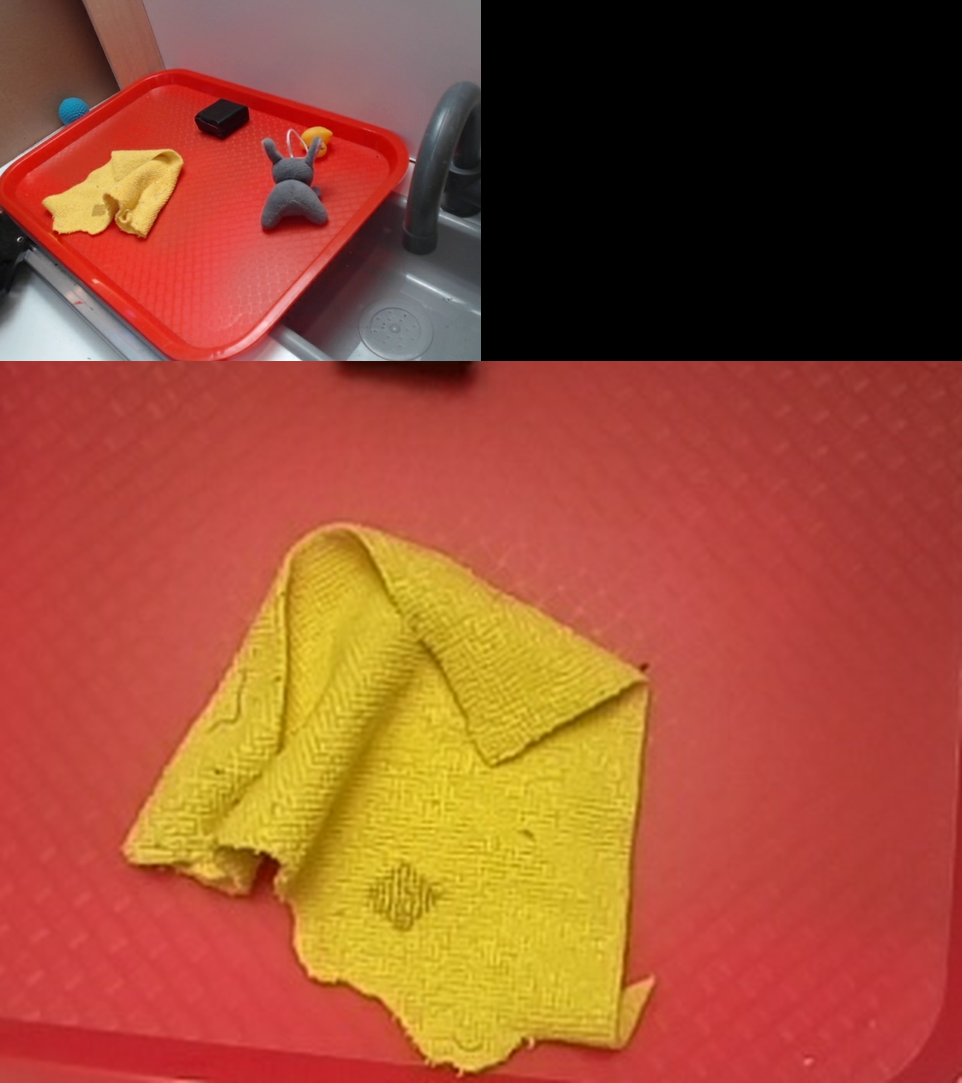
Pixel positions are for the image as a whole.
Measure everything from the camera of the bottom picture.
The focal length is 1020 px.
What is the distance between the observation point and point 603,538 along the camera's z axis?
31.5 centimetres

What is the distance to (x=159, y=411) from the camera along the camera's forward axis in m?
0.319

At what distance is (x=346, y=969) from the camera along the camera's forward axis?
285 millimetres

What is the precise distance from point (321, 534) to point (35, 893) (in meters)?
0.134

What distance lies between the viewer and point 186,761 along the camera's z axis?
0.289 m

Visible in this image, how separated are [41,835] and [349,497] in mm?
136

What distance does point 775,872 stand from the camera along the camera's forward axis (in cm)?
29.8

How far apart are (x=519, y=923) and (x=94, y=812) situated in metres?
0.129

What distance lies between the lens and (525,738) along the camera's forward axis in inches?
11.67

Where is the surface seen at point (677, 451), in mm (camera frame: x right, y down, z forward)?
(59, -82, 321)

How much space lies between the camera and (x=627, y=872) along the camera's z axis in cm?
29.3

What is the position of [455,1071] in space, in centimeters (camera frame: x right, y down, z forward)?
(-0.7, 10.0, 28.3)

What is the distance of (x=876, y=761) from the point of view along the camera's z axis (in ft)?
1.002

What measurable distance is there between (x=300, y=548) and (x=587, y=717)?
3.79 inches
